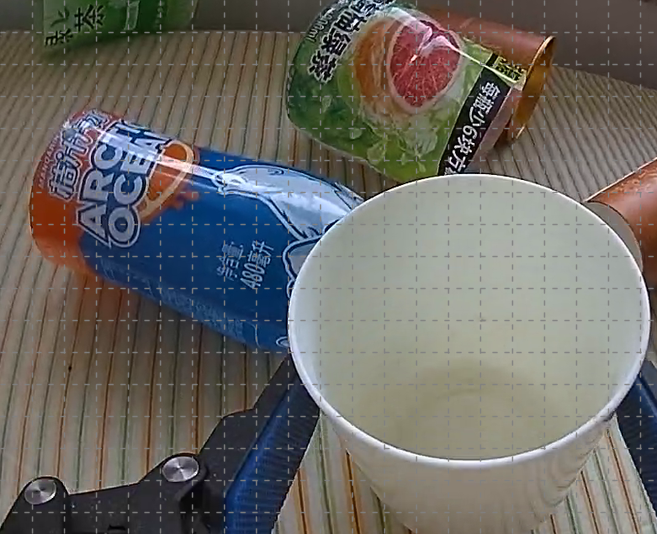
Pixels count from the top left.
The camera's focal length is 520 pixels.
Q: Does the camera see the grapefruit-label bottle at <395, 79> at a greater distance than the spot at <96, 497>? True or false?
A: True
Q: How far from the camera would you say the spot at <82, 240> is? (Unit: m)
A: Roughly 0.172m
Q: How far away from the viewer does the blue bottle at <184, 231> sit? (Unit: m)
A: Roughly 0.163m
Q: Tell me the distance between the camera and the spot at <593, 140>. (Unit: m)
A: Roughly 0.316m
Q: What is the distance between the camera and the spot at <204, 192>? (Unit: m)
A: Roughly 0.165m
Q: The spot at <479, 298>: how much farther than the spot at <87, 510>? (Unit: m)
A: Roughly 0.056m
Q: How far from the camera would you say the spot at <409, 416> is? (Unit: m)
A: Roughly 0.154m
